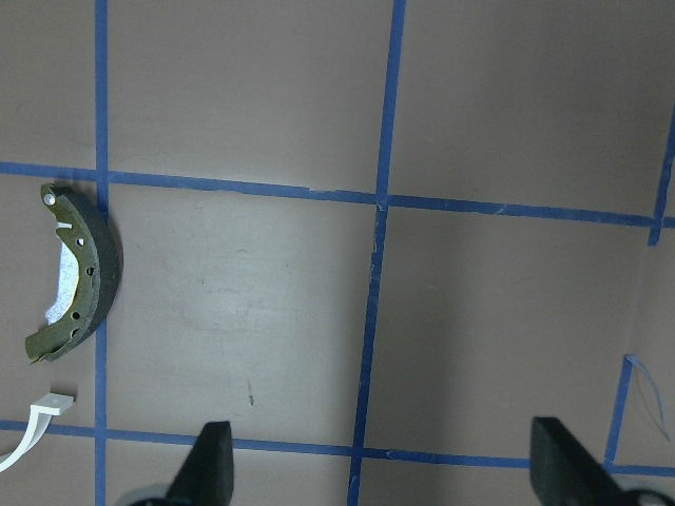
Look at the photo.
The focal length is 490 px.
> If I'm looking through this camera, how far away is the spot at pixel (x=99, y=300)?
Around 411 mm.
> please estimate depth for the spot at pixel (x=18, y=303)
Around 433 mm.
> Checking: how far is the spot at pixel (x=456, y=41) from my camera right now?
Around 399 mm.
> Give me the direct distance from the spot at pixel (x=171, y=225) to the spot at pixel (x=456, y=41).
Around 284 mm.
> In this picture, how far from the camera is the spot at pixel (x=613, y=100)?
Around 408 mm.
> How far back from the lens is the spot at pixel (x=400, y=102)?
Around 407 mm.
> distance from the spot at pixel (x=613, y=100) to the spot at pixel (x=99, y=300)?
Around 462 mm.
